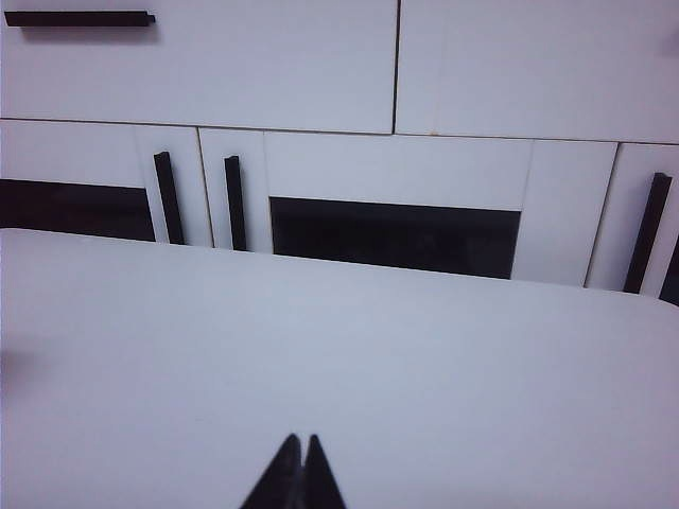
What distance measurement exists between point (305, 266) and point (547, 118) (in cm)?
25.6

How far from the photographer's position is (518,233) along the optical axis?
1.572ft

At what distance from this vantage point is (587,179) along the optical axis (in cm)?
44.5

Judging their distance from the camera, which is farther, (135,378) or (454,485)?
(135,378)

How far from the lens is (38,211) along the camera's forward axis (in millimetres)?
541

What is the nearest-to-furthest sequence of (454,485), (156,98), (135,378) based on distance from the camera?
(454,485), (135,378), (156,98)

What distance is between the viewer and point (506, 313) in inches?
15.12

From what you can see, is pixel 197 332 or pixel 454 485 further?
pixel 197 332

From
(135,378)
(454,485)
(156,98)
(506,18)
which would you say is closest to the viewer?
(454,485)

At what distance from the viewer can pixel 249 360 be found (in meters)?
0.33

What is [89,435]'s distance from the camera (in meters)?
0.27

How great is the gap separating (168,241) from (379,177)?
0.802 feet

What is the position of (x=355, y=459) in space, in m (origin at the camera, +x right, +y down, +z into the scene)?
(0.005, 0.109, 0.255)

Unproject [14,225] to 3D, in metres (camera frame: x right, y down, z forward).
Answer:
(-0.379, -0.032, 0.554)

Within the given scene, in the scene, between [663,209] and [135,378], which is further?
[663,209]

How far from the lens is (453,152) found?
45.4 cm

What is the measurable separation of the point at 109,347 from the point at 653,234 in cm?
47.1

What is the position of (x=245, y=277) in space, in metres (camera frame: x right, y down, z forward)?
(-0.091, 0.022, 0.437)

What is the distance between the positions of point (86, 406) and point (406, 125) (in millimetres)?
339

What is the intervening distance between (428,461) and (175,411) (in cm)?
14.8

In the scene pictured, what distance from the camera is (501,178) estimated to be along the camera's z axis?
0.46 meters

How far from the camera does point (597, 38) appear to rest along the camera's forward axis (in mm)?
396

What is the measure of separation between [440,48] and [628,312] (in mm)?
268
